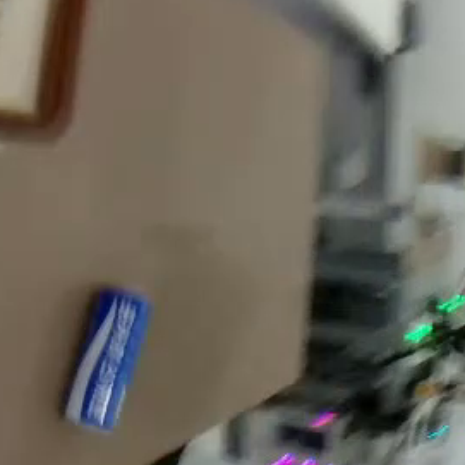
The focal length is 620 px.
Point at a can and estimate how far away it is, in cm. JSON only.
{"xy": [107, 357], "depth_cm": 55.1}
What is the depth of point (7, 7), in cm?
21.6
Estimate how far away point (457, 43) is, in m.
3.684
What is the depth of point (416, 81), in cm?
390.8
